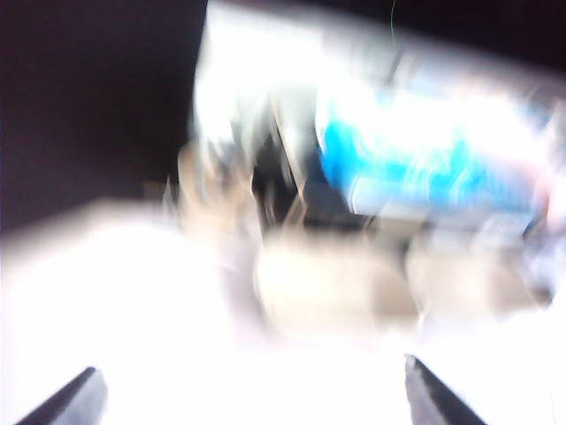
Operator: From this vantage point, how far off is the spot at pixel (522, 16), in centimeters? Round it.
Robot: Roughly 43cm.
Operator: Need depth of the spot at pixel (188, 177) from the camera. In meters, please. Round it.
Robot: Roughly 0.40m.
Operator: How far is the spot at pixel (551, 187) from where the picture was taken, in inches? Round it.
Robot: Roughly 19in.
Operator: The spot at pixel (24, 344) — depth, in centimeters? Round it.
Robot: Roughly 32cm.
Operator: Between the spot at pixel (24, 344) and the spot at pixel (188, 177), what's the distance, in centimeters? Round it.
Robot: Roughly 20cm.
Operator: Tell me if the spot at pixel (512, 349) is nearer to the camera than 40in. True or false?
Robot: True.
